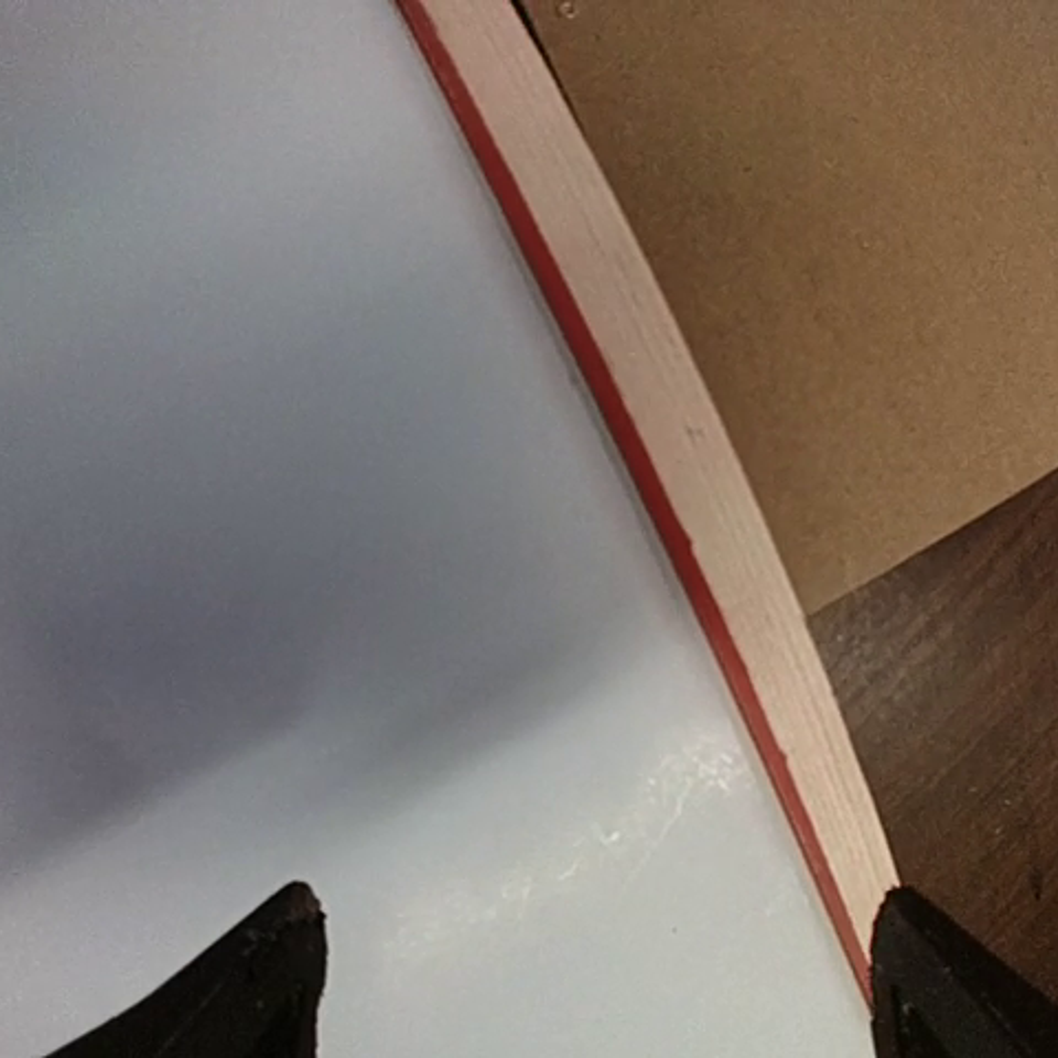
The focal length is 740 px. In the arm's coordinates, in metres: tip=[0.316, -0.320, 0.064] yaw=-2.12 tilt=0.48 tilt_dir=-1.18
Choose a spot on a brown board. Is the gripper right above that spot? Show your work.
Brown board: pixel (904, 243)
Where the gripper would land: (529, 816)
Error right in the image ≈ 0.093 m
Error up in the image ≈ 0.126 m
Image right, in the arm's axes = (cos(yaw), sin(yaw)) = (cos(-2.12), sin(-2.12)) = (-0.522, -0.853)
Image up, in the arm's axes = (-sin(yaw), cos(yaw)) = (0.853, -0.522)
Move = error right * image right + error up * image up = 0.093 * (-0.522, -0.853) + 0.126 * (0.853, -0.522) = (0.059, -0.145) m
Goal = tip + move = (0.316, -0.320) + (0.059, -0.145) = (0.375, -0.465) m
Distance to move = sqrt(0.059^2 + (-0.145)^2) = 0.157 m
Lined up (within 0.02 m)? 0.157 >= 0.02, so no
